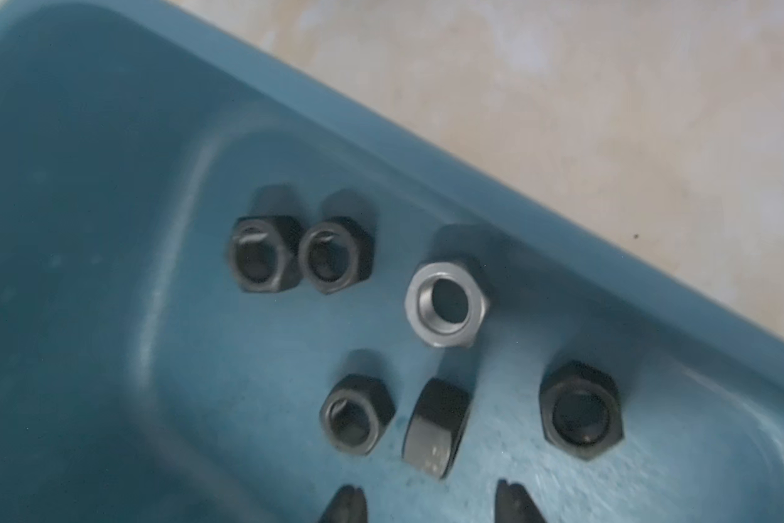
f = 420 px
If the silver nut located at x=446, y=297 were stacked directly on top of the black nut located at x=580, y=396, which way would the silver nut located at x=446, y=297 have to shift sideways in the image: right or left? Right.
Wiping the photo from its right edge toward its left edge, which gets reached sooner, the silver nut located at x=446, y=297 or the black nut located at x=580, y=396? The black nut.
